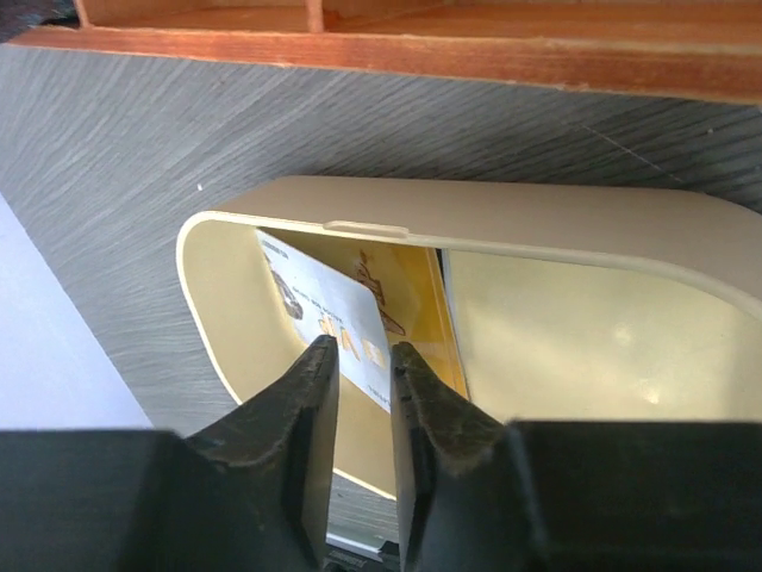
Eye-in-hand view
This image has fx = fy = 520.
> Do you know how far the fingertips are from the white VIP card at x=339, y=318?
17 mm
